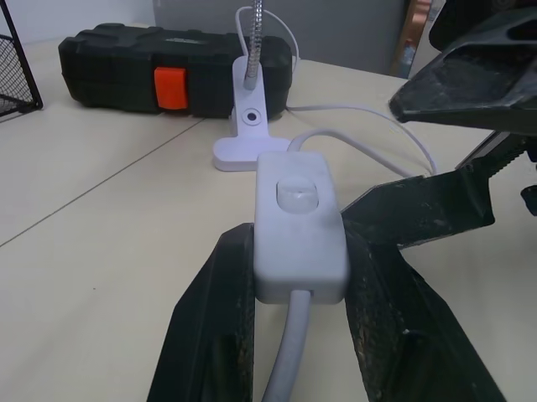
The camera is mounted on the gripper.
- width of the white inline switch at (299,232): 1 inch
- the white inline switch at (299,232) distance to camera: 3 inches
